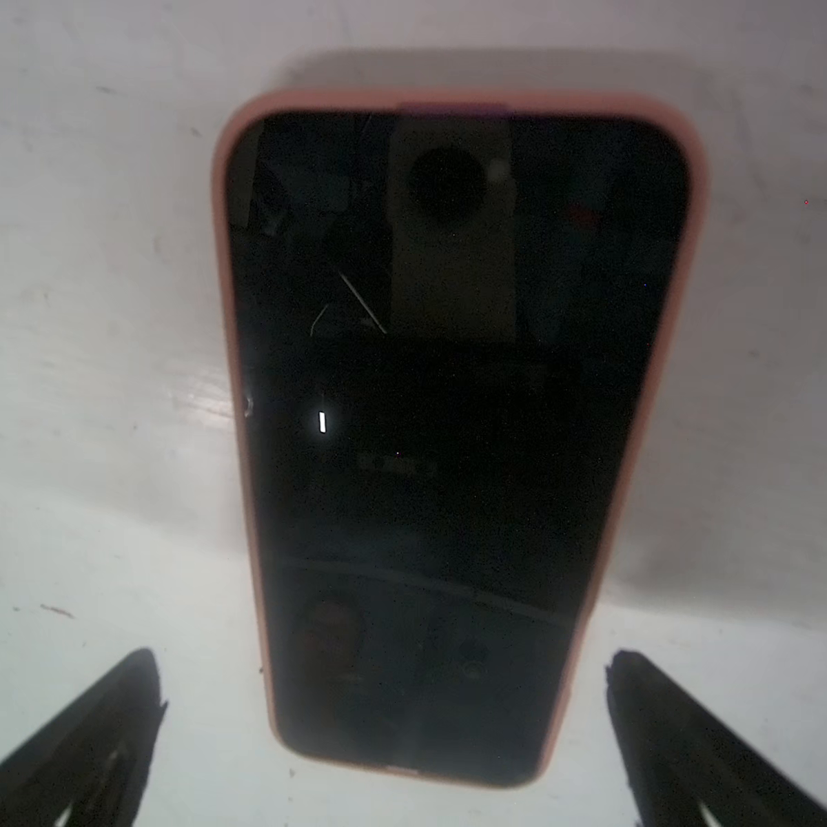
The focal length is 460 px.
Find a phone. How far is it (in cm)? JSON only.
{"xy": [455, 239], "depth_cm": 7.8}
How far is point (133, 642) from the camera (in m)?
0.136
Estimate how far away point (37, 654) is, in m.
0.143
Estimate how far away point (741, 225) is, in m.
0.078
